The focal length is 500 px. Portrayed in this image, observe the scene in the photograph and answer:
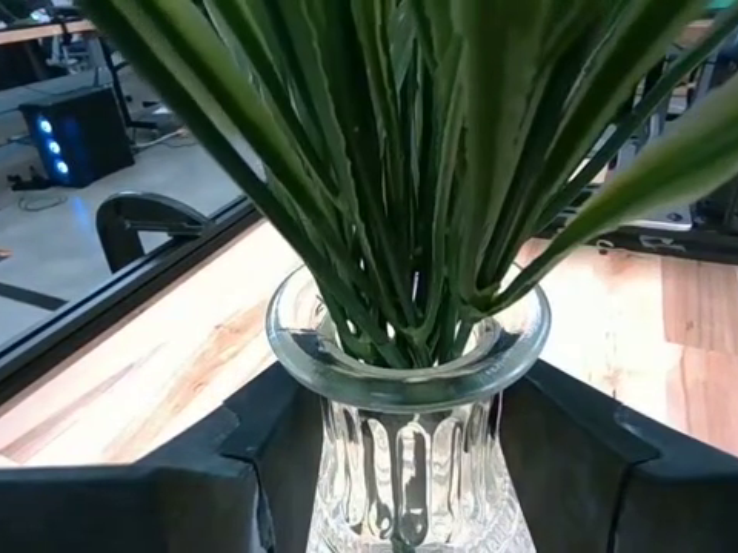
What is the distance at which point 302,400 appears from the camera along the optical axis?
8.0 centimetres

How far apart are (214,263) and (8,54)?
3307mm

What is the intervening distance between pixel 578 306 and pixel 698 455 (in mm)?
256

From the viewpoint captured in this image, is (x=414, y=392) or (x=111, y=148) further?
(x=111, y=148)

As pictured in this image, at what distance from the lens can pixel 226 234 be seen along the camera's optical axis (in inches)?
15.73

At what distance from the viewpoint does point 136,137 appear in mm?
3547

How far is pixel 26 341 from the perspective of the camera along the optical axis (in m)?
0.281

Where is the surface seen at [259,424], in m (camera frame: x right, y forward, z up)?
(-0.015, 0.068, -0.021)

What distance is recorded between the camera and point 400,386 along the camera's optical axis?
0.075 metres

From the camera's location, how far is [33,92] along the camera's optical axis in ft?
9.065

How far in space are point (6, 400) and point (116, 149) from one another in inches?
126.29

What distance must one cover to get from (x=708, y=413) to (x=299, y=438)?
0.226 meters

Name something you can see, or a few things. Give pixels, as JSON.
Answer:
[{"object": "clear vase", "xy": [408, 403]}]

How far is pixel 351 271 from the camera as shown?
2.85 inches

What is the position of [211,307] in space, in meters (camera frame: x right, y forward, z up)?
(-0.104, 0.326, -0.021)

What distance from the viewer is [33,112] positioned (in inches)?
106.07

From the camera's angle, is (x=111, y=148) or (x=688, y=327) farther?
(x=111, y=148)

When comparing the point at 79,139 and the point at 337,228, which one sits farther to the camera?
the point at 79,139
